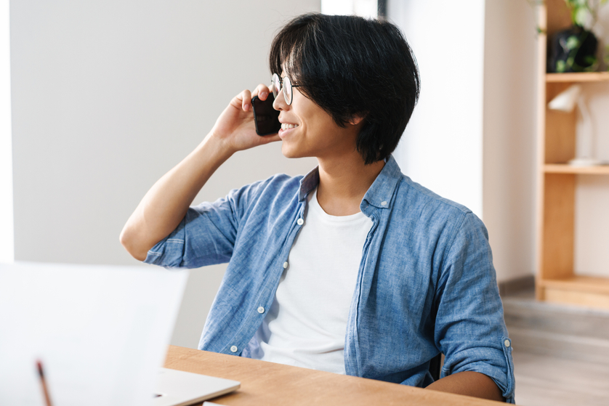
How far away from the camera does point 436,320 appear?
1113 mm

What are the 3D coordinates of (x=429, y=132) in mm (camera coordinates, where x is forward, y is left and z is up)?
(3628, -693, 390)

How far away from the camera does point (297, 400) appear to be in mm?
759

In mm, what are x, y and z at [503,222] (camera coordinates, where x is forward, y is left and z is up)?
(3615, -1100, -108)

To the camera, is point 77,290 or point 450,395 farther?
point 450,395

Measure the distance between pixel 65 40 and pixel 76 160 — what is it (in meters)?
0.36

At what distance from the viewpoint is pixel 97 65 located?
2.06 metres

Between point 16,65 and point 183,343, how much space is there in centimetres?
113

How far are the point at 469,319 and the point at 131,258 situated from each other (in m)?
1.42

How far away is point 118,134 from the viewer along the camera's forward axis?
215cm

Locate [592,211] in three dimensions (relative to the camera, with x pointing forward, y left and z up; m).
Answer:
(3.63, -1.60, -0.05)

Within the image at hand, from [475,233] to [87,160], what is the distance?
1.36 m

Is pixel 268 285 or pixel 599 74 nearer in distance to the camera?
pixel 268 285

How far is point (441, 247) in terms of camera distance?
3.63 ft

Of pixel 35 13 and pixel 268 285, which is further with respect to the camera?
pixel 35 13

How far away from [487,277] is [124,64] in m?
1.50

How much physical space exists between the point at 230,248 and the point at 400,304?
1.45 feet

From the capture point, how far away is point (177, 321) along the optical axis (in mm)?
2375

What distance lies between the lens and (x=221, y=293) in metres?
1.28

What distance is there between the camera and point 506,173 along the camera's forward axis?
11.9ft

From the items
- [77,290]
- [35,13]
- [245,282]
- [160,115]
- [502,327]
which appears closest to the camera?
[77,290]

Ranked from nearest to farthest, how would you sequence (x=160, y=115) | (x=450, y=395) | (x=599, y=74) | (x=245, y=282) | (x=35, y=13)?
(x=450, y=395)
(x=245, y=282)
(x=35, y=13)
(x=160, y=115)
(x=599, y=74)

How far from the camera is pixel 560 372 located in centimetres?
298
